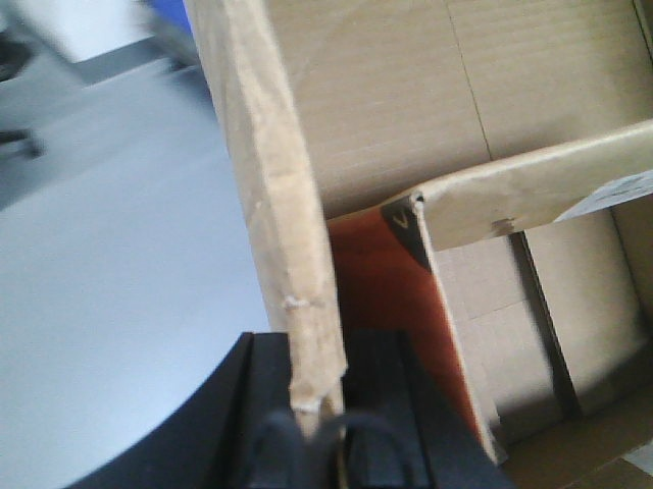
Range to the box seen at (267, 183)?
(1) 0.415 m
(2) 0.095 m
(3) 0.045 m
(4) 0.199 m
2
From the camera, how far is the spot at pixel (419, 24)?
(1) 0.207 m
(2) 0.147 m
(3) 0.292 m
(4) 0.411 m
3
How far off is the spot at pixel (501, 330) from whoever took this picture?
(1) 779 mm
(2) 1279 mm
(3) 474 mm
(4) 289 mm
4
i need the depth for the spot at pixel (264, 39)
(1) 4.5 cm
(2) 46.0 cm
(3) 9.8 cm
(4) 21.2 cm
3
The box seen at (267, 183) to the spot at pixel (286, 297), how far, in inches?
0.9 in
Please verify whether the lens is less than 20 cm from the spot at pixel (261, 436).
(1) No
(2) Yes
2
